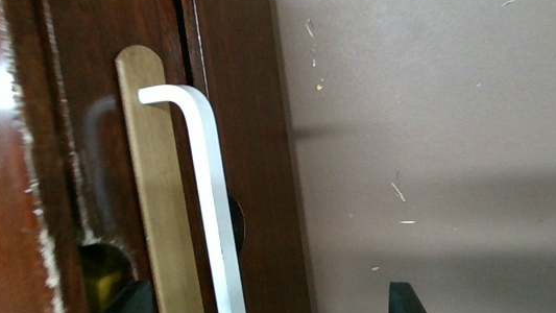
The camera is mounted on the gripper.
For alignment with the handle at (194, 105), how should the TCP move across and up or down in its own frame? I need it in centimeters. Go 3 centimeters left and 8 centimeters up.
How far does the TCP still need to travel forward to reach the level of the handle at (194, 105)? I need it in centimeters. Around 2 centimeters to go.
